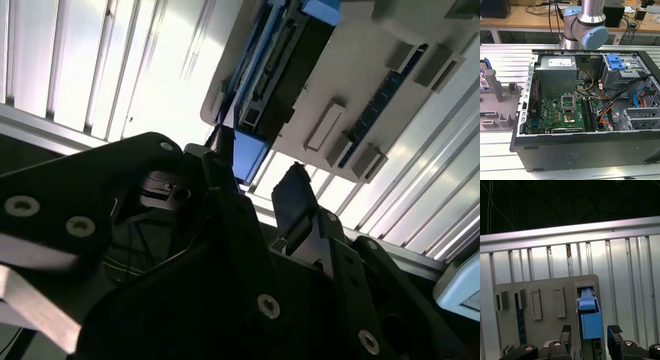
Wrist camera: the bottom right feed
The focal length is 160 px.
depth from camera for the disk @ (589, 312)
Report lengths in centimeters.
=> I'd say 17.1 cm.
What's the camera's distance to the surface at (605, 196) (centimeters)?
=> The surface at (605, 196) sits about 112.3 cm away.
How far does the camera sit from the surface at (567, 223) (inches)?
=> 45.3 in.
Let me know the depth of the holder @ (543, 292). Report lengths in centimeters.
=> It's roughly 32.6 cm from the lens.
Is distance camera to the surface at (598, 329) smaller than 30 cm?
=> Yes.
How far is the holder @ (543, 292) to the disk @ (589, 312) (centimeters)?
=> The distance is about 17.1 cm.
